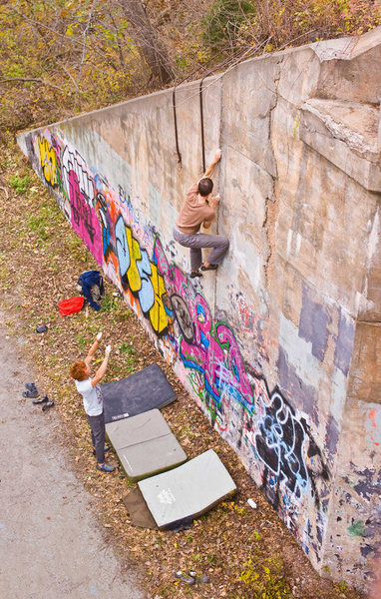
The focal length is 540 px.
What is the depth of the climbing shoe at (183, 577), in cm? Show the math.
Edges: (175, 571), (195, 581)
Physical size across the line of sight ≈ 25.7 cm
Size in the image = √((195 − 175)² + (581 − 571)²) = 22 px
Distance = focal length × physical size / size in the image = 540 × 25.7 / 22 = 630.8 cm
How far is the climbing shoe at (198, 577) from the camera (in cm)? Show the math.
Edges: (188, 574), (209, 580)
Physical size across the line of sight ≈ 24.1 cm
Size in the image = √((209 − 188)² + (580 − 574)²) = 22 px
Distance = focal length × physical size / size in the image = 540 × 24.1 / 22 = 591.5 cm
